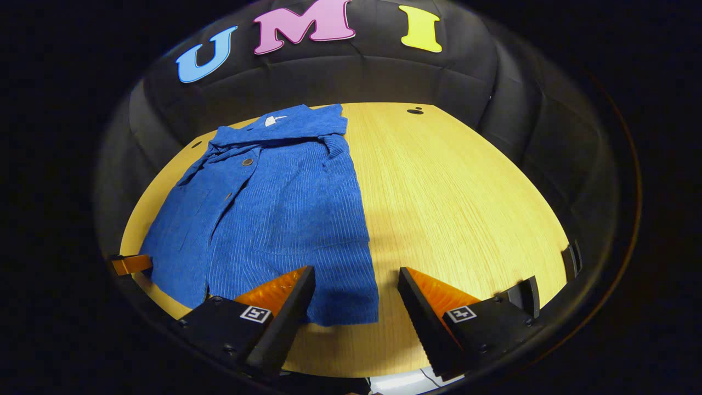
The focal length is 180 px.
the surface at (374, 109) distance to camera = 48.0 centimetres
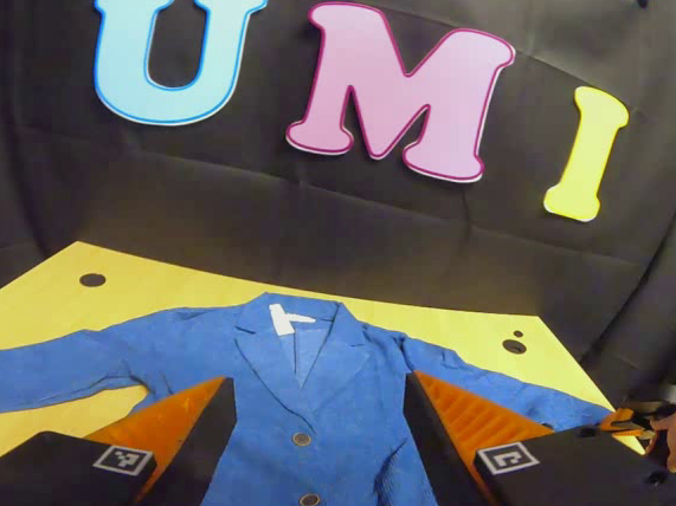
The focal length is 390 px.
the surface at (207, 326) distance to camera = 56.5 centimetres
